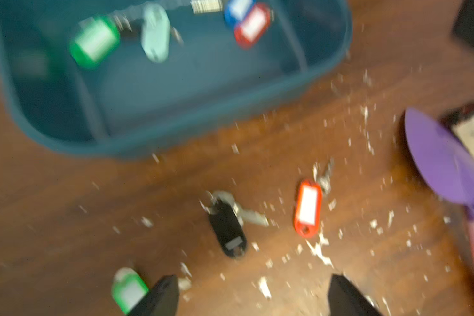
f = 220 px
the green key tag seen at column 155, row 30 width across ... 3 centimetres
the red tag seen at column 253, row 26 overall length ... 5 centimetres
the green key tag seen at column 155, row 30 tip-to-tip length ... 6 centimetres
